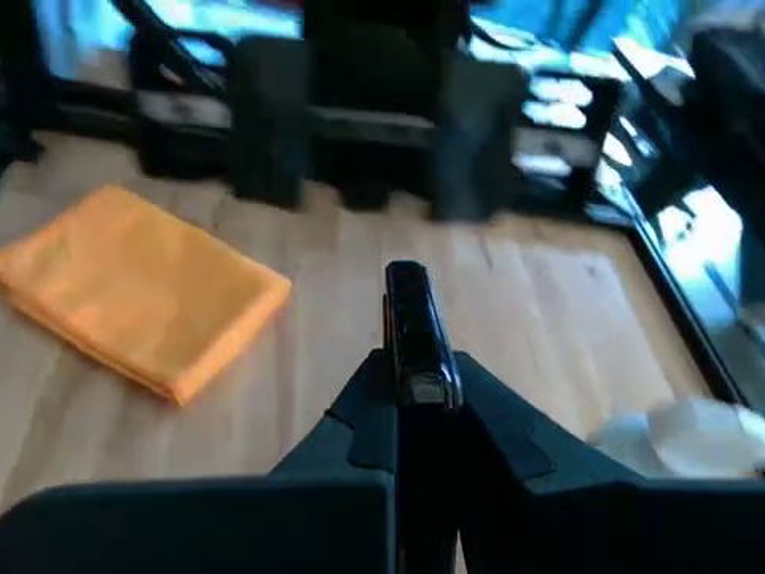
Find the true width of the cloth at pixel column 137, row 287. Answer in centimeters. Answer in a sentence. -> Side to side, the width of the cloth at pixel column 137, row 287 is about 19.8 cm.
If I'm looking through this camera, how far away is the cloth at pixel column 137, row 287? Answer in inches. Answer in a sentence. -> In this image, the depth of the cloth at pixel column 137, row 287 is roughly 16.7 in.
